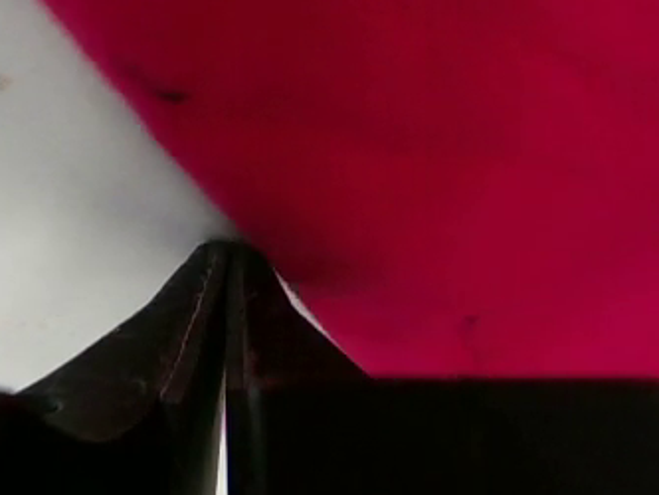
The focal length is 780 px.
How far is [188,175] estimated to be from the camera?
128mm

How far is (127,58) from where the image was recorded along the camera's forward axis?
10.7cm

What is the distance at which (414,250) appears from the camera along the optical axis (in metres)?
0.145

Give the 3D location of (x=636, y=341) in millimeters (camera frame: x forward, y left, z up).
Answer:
(174, -65, -20)

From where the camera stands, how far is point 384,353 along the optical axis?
0.541 feet

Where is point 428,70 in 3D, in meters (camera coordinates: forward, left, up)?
(0.115, -0.015, 0.026)

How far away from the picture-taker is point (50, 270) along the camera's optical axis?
14.5 centimetres

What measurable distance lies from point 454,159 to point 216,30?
46 millimetres

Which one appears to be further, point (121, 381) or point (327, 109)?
point (327, 109)

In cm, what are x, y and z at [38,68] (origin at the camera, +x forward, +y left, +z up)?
(11.0, 4.3, 2.6)

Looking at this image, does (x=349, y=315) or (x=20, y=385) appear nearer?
(x=349, y=315)

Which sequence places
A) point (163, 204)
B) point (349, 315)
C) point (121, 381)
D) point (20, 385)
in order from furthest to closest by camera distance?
point (20, 385) > point (349, 315) > point (163, 204) > point (121, 381)

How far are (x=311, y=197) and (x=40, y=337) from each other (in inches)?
2.82

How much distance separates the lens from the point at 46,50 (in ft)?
0.352

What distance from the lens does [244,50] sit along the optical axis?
10.8cm

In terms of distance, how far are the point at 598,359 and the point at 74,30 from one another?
5.16 inches

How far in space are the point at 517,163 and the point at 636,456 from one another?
0.327 ft

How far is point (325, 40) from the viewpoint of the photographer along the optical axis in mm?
109

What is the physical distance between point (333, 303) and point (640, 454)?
0.387 ft

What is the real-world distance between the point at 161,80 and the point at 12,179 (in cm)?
3.6

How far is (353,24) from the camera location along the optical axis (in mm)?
107

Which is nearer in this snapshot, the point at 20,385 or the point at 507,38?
the point at 507,38

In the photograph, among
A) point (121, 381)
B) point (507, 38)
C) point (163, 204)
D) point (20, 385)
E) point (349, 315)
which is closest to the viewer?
point (121, 381)
